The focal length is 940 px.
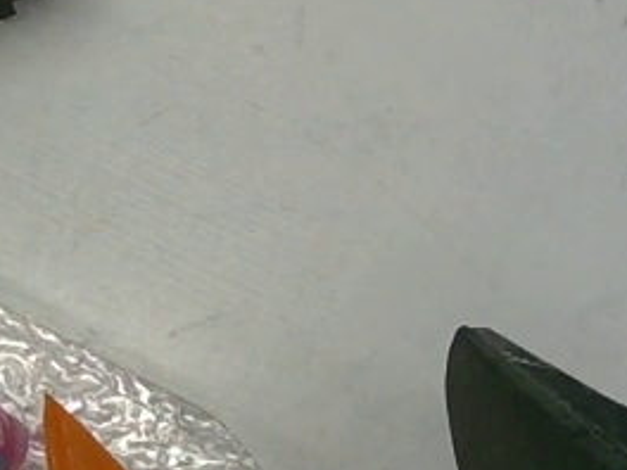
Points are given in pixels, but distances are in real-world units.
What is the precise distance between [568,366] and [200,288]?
0.159 metres

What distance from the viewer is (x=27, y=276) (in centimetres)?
39.2

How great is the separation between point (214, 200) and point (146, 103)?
0.189ft

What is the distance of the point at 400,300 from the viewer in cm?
40.8

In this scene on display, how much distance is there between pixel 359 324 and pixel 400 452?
5.5 cm

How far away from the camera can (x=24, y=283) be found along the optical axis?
391 millimetres

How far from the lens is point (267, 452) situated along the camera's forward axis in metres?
0.379

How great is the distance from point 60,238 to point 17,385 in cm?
6.7

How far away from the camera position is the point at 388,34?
0.454m

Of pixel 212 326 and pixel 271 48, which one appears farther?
pixel 271 48

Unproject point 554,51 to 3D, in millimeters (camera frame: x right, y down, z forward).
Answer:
(115, -88, 461)

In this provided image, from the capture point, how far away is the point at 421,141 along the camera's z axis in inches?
17.16

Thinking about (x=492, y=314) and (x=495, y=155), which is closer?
(x=492, y=314)

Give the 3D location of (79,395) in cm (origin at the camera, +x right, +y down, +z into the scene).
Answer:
(-9.5, 6.5, 37.4)

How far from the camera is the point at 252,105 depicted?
0.432 m

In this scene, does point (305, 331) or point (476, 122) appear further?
point (476, 122)

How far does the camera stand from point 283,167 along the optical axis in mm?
424

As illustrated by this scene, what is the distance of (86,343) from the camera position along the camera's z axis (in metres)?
0.385

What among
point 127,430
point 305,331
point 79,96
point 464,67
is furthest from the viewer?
point 464,67

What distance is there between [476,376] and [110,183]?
301 mm

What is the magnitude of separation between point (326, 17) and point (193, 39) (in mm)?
65

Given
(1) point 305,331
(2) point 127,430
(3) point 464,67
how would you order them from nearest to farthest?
(2) point 127,430 < (1) point 305,331 < (3) point 464,67

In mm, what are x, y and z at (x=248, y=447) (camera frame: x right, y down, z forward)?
(-27, 86, 379)
